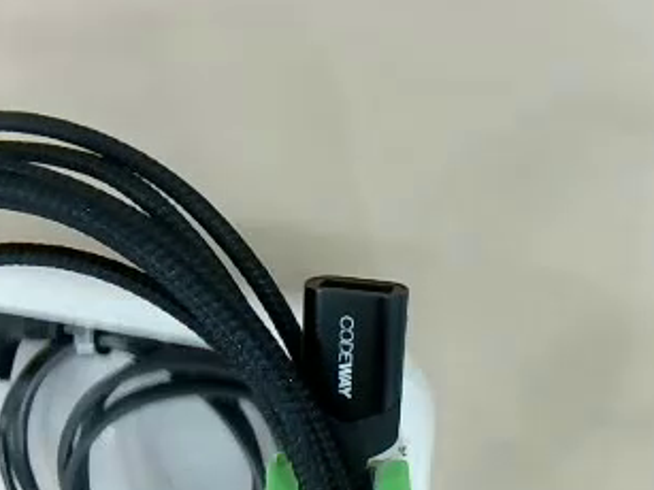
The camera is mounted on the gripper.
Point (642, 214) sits 32.9 cm from the camera.
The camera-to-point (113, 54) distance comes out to 35.3 cm.
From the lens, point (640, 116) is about 32.1 cm away.
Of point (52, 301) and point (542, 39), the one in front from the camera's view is point (52, 301).
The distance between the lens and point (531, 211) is 33.7 cm.
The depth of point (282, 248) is 35.8 cm.
